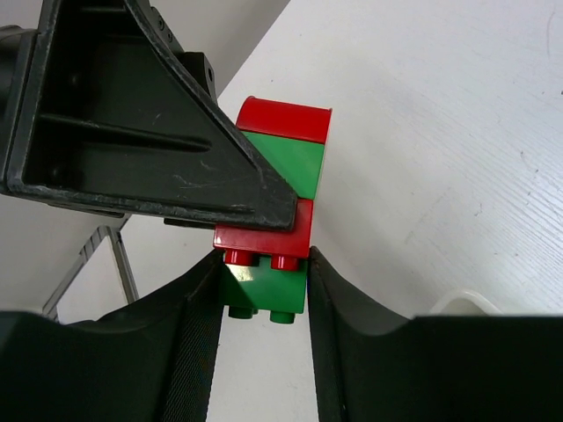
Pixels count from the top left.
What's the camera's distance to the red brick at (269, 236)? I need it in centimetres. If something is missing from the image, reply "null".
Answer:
around 11.6 centimetres
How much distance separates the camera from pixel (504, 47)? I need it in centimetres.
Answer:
around 30.3 centimetres
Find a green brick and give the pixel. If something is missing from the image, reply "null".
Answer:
(265, 283)
